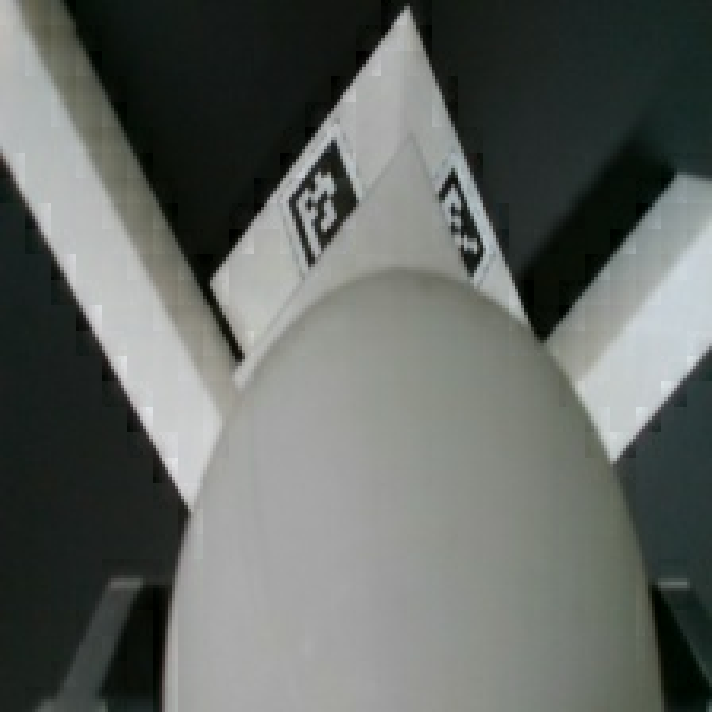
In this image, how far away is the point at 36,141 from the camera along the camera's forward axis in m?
0.156

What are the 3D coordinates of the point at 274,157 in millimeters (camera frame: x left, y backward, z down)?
(32, -189, -41)

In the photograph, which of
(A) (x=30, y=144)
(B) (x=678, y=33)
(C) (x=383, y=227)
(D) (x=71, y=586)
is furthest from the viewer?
(D) (x=71, y=586)

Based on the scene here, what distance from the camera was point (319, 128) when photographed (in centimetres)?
18.7

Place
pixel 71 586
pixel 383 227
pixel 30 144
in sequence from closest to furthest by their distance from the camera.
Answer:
1. pixel 383 227
2. pixel 30 144
3. pixel 71 586

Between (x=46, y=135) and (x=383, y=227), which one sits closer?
(x=383, y=227)

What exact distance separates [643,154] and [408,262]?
11.4 cm

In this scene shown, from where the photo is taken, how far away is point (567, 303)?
0.656 feet

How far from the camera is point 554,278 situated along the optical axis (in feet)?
0.650

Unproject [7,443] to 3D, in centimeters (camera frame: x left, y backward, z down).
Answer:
(14.1, -20.1, 2.1)

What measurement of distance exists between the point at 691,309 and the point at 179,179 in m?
0.182

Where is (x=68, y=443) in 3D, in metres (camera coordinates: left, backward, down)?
(0.118, -0.202, 0.021)

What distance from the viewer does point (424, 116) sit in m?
0.180

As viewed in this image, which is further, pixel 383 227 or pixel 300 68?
pixel 300 68

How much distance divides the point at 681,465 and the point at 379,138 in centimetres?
14.6

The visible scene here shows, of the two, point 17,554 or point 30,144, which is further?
point 17,554

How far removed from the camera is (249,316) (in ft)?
0.623

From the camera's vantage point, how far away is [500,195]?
193 mm

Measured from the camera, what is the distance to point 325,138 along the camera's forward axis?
18.2 centimetres

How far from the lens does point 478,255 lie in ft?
0.607

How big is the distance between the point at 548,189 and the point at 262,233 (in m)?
0.109

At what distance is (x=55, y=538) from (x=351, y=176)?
149mm

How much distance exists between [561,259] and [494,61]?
51 mm
